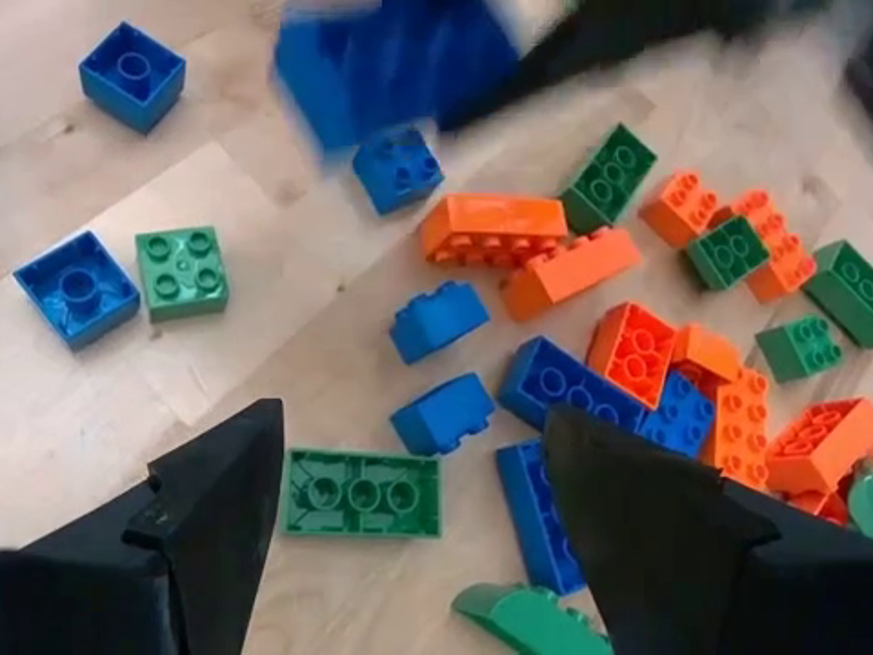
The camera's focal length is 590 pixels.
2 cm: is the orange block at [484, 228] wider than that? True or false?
true
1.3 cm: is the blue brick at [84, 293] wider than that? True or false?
true
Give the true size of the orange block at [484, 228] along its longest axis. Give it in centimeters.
7.2 cm
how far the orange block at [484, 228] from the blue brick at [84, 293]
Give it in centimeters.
17.6 cm
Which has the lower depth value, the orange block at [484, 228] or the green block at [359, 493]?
the green block
